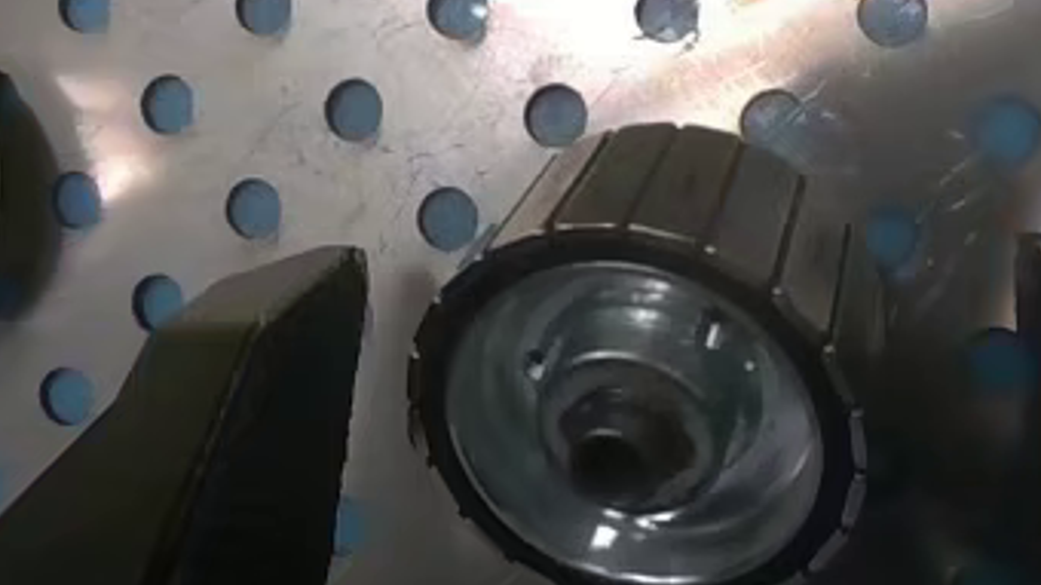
Do you know how wide the metal roller at <638, 375> is?
34 mm
Give me the depth of the metal roller at <638, 375>.
88 mm
